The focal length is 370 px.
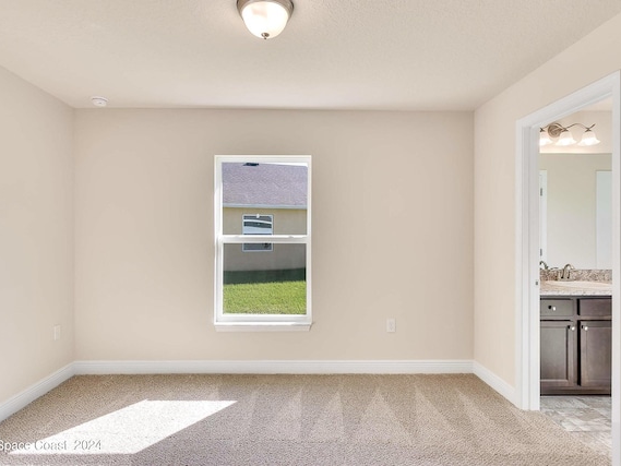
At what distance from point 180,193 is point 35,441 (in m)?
2.07

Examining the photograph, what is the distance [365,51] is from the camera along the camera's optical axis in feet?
7.57

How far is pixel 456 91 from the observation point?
9.80 feet

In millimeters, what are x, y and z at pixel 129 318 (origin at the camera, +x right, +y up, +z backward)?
(-1668, -783, -3381)

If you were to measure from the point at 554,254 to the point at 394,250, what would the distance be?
1.59 m

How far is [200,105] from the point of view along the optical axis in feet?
10.7

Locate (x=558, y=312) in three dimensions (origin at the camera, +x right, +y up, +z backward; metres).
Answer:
(1.98, -0.64, -3.02)

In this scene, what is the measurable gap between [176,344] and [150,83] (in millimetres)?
2247

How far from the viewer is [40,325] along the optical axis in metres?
2.91

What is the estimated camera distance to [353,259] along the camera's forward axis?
3.47 meters

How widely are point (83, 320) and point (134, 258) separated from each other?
0.74 m

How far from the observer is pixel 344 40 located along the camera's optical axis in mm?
2173

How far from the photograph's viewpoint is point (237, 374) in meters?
3.38

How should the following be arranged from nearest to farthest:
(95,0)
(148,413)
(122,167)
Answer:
(95,0), (148,413), (122,167)

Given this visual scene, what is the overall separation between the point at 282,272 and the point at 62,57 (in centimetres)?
235

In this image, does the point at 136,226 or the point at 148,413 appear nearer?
the point at 148,413

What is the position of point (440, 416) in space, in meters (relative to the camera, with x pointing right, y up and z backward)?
(0.92, -1.30, -2.66)

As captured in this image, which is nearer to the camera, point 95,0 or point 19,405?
point 95,0

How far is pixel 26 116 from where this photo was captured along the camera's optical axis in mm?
2739

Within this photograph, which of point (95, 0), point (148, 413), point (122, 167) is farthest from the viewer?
point (122, 167)

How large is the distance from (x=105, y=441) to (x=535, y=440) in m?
2.70

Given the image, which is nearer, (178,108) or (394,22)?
(394,22)

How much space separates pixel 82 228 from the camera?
3357mm
